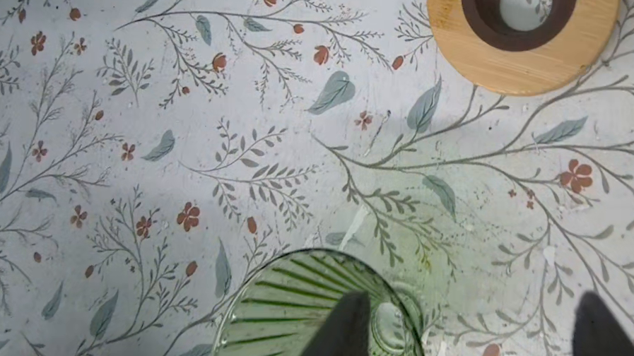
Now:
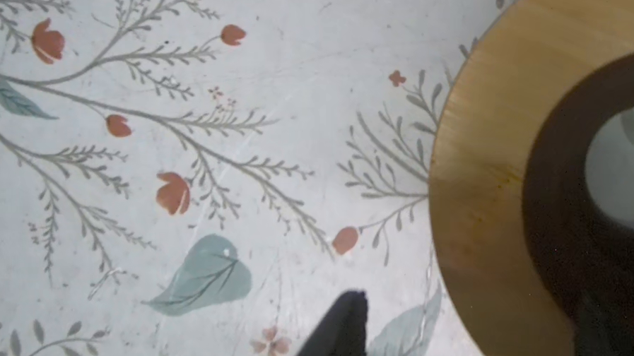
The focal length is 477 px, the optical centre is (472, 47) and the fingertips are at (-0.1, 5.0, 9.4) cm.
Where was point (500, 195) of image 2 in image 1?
out of view
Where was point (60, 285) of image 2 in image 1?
[266, 109]
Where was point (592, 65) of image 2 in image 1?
out of view
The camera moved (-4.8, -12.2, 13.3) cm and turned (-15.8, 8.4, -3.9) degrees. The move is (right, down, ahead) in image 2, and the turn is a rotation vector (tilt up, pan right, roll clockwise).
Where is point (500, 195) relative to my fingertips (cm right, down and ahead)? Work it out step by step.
In image 1: out of view, so can't triangulate
Estimated depth: about 9.8 cm
Right of the camera = (x - centre x) * depth / focal length = (500 - 472) * 9.8 / 477 = 0.6 cm
Down from the camera = (y - centre y) * depth / focal length = (195 - 47) * 9.8 / 477 = 3.0 cm
Offset = (right, down, depth) - fingertips = (0.6, 3.0, 9.8) - (-0.1, 5.0, 9.4) = (0.7, -2.0, 0.4) cm
Between the fingers? maybe
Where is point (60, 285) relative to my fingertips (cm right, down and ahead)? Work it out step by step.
In image 1: (266, 109)
Lens distortion: small
Without the rotation = (266, 109) rotated by (15.8, -8.4, 3.9) degrees = (175, -42)
Shift in y = -42 - 285 = -327 px
Pixels from centre = -42 - 47 = -89 px
Depth = (focal length * move down - pixels from centre * move ahead) / shift = (477 * (-12.2) - (-89) * 13.3) / (-327) = (-5819.4 - (-1183.7)) / (-327) = -4635.7 / (-327) = 14.2 cm
Right of the camera: about -12.3 cm
Down from the camera: about 6.7 cm
Offset = (right, down, depth) - fingertips = (-12.3, 6.7, 14.2) - (-0.1, 5.0, 9.4) = (-12.2, 1.7, 4.8) cm
Between the fingers? no
